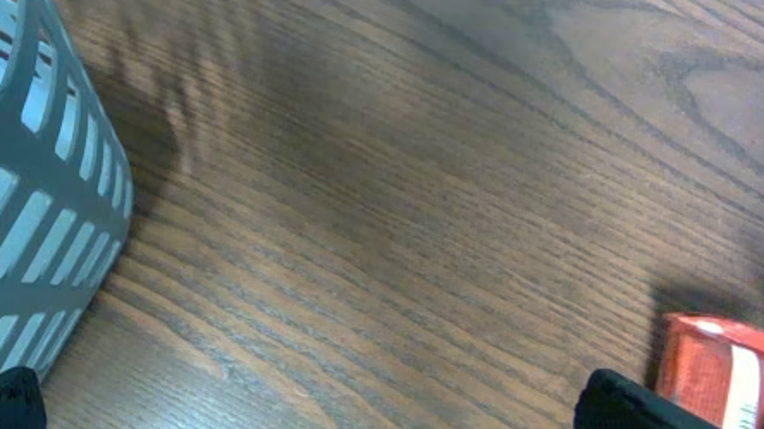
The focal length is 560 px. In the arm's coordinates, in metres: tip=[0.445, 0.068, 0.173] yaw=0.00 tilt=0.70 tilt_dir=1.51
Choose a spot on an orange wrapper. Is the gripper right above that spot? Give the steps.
Orange wrapper: at (727, 359)
Going straight down, the gripper lands at: (283, 364)
Gap right in the picture ≈ 0.198 m
Gap up in the picture ≈ 0.004 m
Picture right, in the arm's axes = (cos(yaw), sin(yaw)) = (cos(0.00), sin(0.00)) = (1.000, 0.000)
Picture up, in the arm's axes = (-sin(yaw), cos(yaw)) = (0.000, 1.000)
Move = gap right · picture right + gap up · picture up = 0.198 · (1.000, 0.000) + 0.004 · (0.000, 1.000) = (0.198, 0.004) m
New position = tip + move = (0.445, 0.068) + (0.198, 0.004) = (0.643, 0.072) m
Distance to move = √(0.198² + 0.004²) = 0.198 m
Lined up (within 0.02 m)? 0.198 ≥ 0.02, so no
